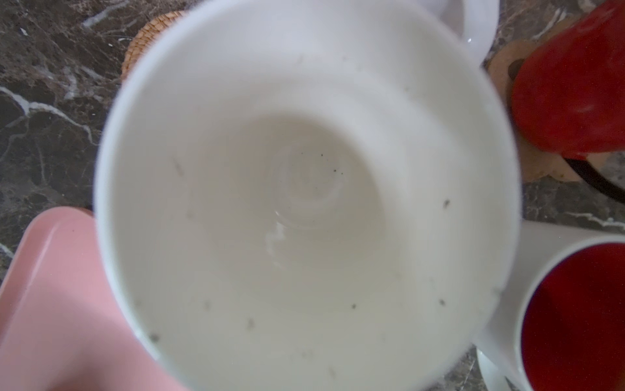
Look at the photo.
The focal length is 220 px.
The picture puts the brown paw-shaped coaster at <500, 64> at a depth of 17.5 centimeters.
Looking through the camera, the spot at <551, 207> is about 18.2 centimeters away.
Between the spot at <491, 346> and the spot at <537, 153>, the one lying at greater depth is the spot at <537, 153>.
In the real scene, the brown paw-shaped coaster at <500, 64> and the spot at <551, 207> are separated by 11.8 centimeters, point to point.
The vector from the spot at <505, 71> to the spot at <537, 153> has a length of 6.7 centimeters.
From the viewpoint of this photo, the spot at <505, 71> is 17.5 centimeters away.
